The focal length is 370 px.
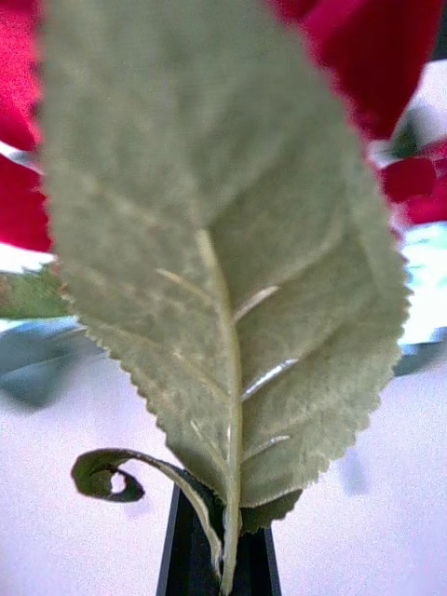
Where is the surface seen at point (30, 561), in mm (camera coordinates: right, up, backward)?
(-195, -268, -368)

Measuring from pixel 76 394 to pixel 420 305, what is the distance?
44.7cm

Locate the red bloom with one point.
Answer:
(392,56)

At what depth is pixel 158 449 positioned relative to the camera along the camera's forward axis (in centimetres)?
40.5

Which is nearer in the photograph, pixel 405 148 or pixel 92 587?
pixel 92 587

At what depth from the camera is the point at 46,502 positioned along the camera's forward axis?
377 mm

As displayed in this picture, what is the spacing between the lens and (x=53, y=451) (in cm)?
38.4

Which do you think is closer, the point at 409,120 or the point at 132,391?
the point at 132,391

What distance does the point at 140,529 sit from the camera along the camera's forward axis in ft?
1.286

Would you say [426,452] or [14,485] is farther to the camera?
[426,452]

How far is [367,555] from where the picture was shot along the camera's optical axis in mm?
439

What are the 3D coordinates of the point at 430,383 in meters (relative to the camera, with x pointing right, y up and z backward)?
(0.278, -0.113, -0.482)

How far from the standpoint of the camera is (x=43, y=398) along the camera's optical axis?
387mm

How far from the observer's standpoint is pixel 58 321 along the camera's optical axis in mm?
396

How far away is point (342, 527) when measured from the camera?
17.20 inches

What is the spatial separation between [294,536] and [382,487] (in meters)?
0.126

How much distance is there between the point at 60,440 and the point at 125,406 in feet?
0.246

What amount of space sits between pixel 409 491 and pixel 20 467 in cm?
46.1
